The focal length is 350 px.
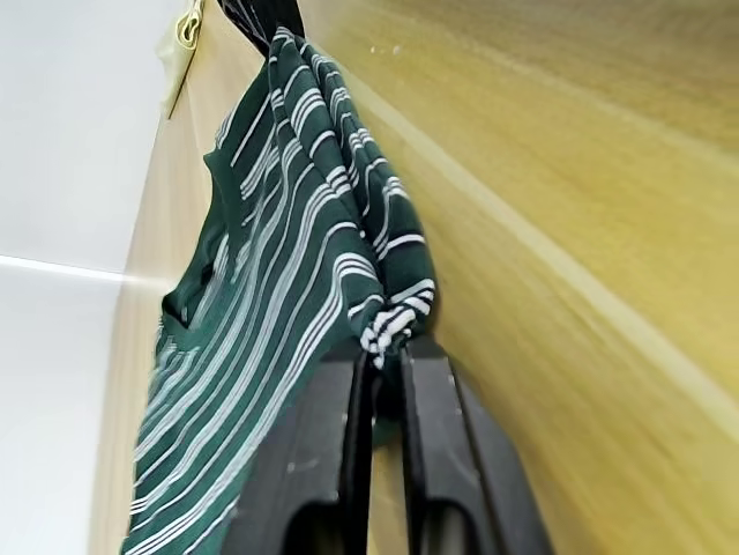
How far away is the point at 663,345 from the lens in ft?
0.221

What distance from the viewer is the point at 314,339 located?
0.129m

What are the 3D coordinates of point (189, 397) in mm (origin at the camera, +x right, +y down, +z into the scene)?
(-121, 62, 227)

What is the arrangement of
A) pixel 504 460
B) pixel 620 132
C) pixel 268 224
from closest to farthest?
pixel 504 460 → pixel 620 132 → pixel 268 224

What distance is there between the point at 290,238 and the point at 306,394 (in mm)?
101

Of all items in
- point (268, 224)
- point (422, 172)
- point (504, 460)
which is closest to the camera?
point (504, 460)

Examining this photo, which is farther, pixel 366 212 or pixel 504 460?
pixel 366 212

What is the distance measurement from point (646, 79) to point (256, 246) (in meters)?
0.172

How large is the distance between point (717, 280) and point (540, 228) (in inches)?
1.41

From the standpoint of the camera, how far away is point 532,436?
0.272 feet

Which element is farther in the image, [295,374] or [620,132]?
[295,374]

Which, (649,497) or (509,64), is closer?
(649,497)

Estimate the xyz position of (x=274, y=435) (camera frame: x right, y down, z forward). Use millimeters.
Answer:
(-18, 24, 63)

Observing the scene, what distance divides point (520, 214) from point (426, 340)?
0.042 meters

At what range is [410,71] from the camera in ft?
0.443

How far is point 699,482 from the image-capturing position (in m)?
0.061

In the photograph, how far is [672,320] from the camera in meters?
0.067

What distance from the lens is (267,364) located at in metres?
0.161

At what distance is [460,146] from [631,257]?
0.061 meters

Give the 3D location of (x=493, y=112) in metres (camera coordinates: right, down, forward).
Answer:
(0.035, -0.056, 0.104)

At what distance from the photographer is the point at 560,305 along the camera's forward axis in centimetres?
8.2

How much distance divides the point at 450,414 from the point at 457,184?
7.4cm

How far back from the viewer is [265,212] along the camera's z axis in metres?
0.188
